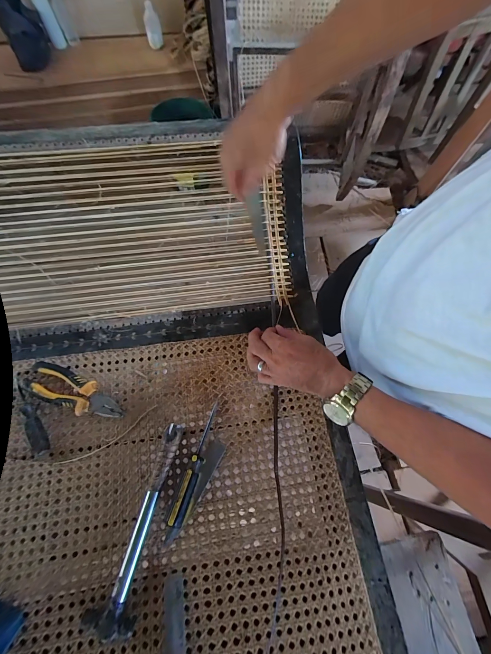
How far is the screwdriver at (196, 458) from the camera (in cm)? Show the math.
Opposite edges: (217, 402), (170, 527)
Actual size parallel to the image plane ≈ 18.9 cm
Apparent size = √((217 − 170)² + (527 − 402)²) = 134 px
Focal length ≈ 290 px
Distance from the camera = focal length × actual size / apparent size = 290 × 18.9 / 134 = 40.9 cm
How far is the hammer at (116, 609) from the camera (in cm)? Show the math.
Opposite edges: (183, 426), (91, 630)
Actual size parallel to the image plane ≈ 29.1 cm
Apparent size = √((183 − 91)² + (630 − 426)²) = 224 px
Distance from the camera = focal length × actual size / apparent size = 290 × 29.1 / 224 = 37.7 cm
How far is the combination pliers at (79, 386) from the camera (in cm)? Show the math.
Opposite edges: (33, 374), (123, 414)
Actual size parallel to the image plane ≈ 15.0 cm
Apparent size = √((123 − 33)² + (414 − 374)²) = 98 px
Distance from the camera = focal length × actual size / apparent size = 290 × 15.0 / 98 = 44.4 cm
